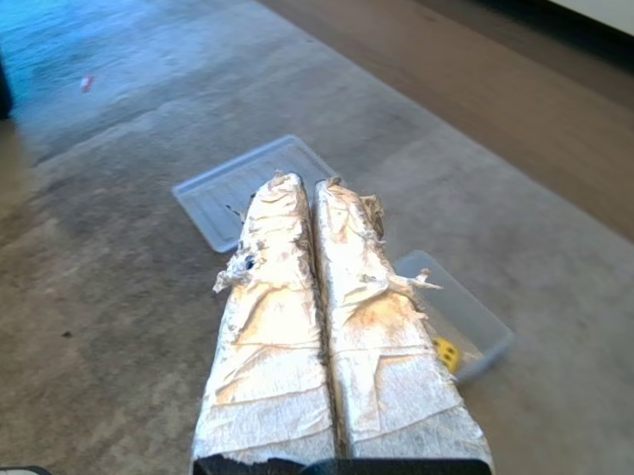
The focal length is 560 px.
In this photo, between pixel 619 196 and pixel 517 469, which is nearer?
pixel 517 469

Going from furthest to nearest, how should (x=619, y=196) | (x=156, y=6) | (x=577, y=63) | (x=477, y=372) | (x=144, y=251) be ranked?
(x=156, y=6) → (x=577, y=63) → (x=619, y=196) → (x=144, y=251) → (x=477, y=372)

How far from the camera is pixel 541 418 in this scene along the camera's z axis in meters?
0.754

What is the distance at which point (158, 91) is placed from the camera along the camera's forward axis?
3.997ft

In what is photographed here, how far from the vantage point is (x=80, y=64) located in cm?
129.7

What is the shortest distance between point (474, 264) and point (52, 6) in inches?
52.95

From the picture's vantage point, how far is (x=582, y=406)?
2.513 ft

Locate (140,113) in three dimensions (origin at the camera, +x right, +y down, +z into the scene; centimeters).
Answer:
(-38.2, -26.8, 116.7)

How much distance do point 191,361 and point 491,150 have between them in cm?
68.5

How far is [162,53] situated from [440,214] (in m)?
0.793

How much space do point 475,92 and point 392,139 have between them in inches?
9.68

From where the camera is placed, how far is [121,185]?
3.363 feet

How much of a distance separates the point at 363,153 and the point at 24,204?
2.133 feet

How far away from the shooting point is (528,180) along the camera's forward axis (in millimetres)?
1034

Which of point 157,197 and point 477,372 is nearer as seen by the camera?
point 477,372

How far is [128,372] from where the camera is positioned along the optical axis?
783 millimetres

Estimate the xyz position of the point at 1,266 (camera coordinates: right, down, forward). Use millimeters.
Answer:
(-541, 51, 903)

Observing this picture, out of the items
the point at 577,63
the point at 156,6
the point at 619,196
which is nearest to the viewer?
the point at 619,196

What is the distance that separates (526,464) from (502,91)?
0.782m

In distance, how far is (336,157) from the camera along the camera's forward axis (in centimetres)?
107.1

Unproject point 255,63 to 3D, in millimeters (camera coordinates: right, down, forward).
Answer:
(-144, -406, 1286)

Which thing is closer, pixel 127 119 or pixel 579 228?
pixel 579 228

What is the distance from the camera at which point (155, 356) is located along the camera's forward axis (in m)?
0.799
